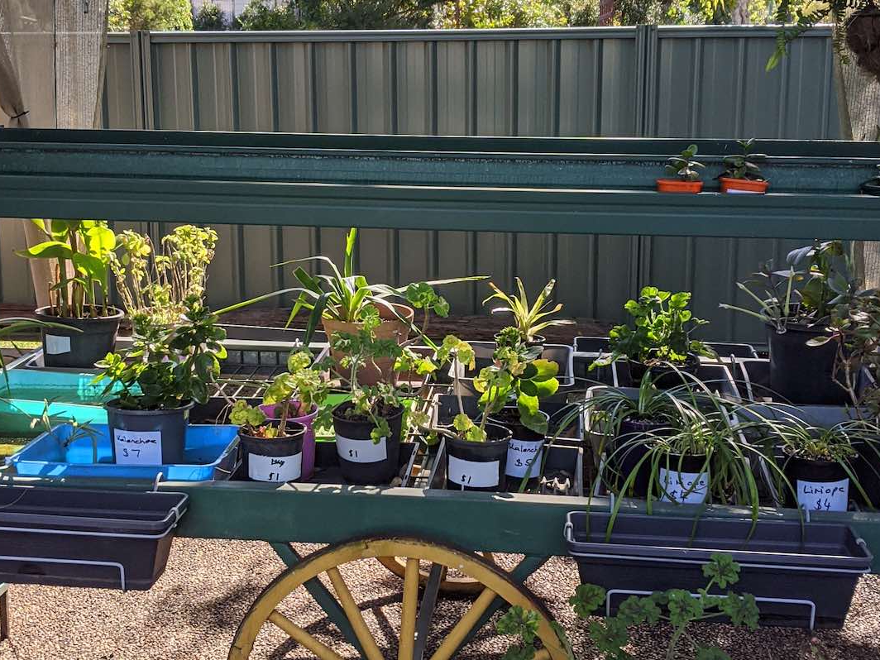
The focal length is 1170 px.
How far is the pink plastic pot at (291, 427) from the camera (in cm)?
241.0
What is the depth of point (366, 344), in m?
2.90
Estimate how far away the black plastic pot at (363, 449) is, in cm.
237.1
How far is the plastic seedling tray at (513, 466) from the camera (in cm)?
241.4
